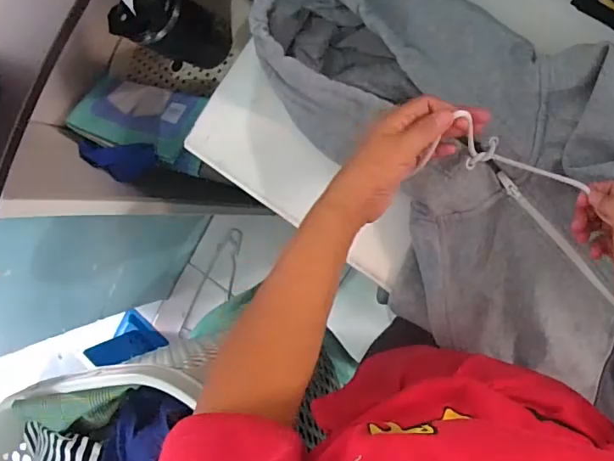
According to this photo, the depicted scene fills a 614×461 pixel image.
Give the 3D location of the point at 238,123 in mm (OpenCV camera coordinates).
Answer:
(-80, -121, 577)

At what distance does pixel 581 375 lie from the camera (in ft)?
1.55

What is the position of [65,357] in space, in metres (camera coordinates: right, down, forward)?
(-0.588, 0.270, 1.121)

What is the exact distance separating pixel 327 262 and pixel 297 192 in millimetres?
181

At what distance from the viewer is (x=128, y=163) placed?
31.55 inches

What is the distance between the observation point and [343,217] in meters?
0.39

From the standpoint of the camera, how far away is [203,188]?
79.8 cm

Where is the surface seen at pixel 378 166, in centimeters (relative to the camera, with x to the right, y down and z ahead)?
(5.3, -4.8, 39.1)

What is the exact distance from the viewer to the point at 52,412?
0.51 m

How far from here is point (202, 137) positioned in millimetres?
591

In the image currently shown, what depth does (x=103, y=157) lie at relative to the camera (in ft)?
2.65

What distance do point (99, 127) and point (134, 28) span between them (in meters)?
0.25

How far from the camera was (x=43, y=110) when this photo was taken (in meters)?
0.82

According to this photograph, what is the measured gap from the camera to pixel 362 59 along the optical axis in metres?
0.52

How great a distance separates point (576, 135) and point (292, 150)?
29.3 cm
